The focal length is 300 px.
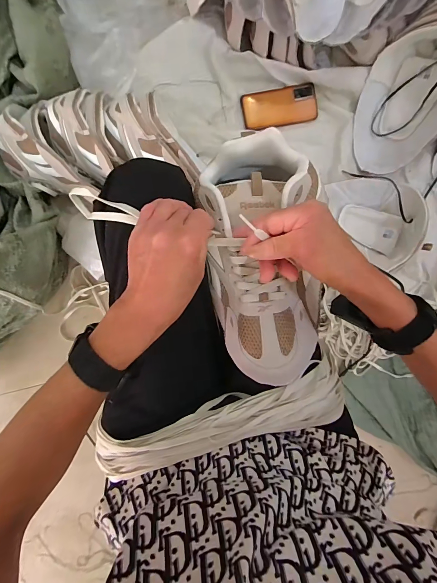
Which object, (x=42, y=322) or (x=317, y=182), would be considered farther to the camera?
(x=42, y=322)

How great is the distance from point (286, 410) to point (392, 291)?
0.176 meters

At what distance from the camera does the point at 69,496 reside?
30.65 inches

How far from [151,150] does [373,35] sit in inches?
19.32

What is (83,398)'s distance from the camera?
241 mm

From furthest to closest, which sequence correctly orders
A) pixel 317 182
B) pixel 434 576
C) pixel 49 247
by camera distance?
pixel 49 247 → pixel 317 182 → pixel 434 576

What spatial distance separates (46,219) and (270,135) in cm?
42.5

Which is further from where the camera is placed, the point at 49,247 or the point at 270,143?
the point at 49,247

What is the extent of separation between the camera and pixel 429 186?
692 millimetres

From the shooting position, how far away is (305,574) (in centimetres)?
21.3

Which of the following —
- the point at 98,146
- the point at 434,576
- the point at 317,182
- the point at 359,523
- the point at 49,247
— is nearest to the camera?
the point at 434,576

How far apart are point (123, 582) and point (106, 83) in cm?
74.7

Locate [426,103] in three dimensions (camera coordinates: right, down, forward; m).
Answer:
(0.421, -0.379, 0.597)

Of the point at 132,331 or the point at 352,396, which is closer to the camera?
the point at 132,331

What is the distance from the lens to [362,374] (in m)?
0.722

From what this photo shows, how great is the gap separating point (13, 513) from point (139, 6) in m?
0.841

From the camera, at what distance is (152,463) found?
0.340 m

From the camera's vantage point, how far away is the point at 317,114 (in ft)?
2.198

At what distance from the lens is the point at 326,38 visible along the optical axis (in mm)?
557

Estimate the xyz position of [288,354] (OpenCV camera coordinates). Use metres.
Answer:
(0.076, 0.069, 0.323)

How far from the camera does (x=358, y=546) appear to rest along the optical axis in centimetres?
22.5

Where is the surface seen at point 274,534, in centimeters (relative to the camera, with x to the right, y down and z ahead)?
(4.6, 19.9, 24.4)

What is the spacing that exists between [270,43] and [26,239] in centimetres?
60.4
